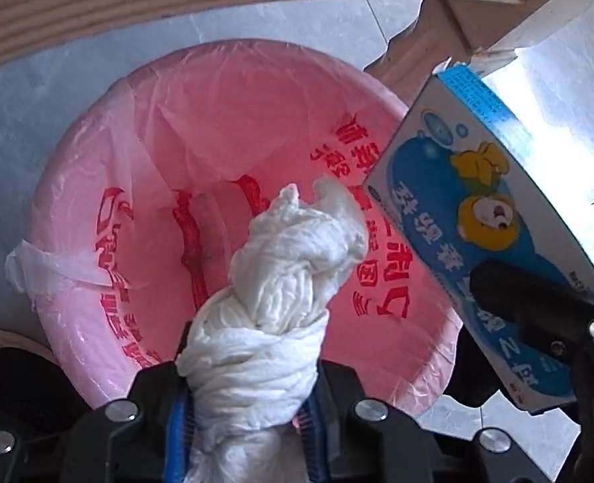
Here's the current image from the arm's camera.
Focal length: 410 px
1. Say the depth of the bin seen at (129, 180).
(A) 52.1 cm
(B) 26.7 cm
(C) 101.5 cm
(B) 26.7 cm
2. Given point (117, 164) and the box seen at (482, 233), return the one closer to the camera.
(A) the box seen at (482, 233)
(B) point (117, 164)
(A) the box seen at (482, 233)
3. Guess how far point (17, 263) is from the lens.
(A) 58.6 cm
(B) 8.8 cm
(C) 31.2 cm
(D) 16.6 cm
(D) 16.6 cm
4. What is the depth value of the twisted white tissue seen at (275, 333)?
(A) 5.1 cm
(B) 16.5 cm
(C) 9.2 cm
(C) 9.2 cm
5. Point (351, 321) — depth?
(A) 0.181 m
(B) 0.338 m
(B) 0.338 m
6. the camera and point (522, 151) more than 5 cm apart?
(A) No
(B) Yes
(B) Yes
